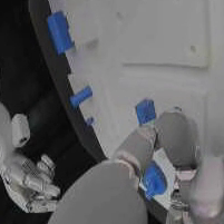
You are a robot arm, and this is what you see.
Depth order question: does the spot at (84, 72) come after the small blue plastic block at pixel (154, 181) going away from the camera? Yes.
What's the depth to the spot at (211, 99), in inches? Its depth is about 4.1in.
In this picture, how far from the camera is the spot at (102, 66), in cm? 23.1cm, roughly.
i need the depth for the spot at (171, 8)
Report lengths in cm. Approximately 10.1cm.
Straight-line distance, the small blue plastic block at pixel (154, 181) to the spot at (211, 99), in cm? It's about 14.5cm.
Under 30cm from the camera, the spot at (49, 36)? No.
